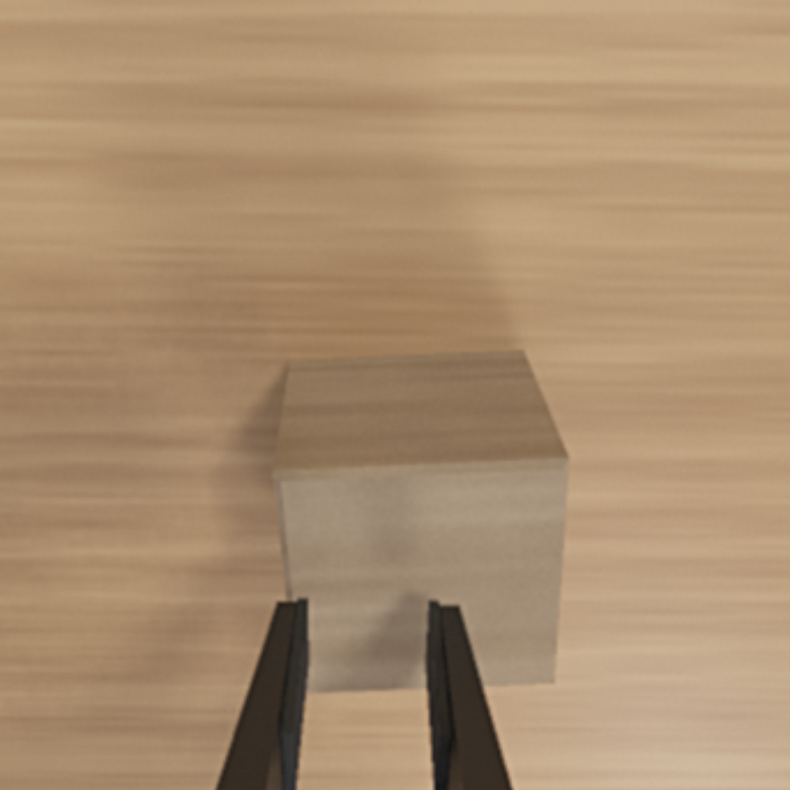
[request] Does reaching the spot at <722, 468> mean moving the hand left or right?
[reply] Right
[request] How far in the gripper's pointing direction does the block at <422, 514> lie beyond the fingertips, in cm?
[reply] About 0.7 cm
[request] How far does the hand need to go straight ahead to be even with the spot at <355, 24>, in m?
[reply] About 0.043 m
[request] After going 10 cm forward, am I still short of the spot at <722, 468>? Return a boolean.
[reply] False
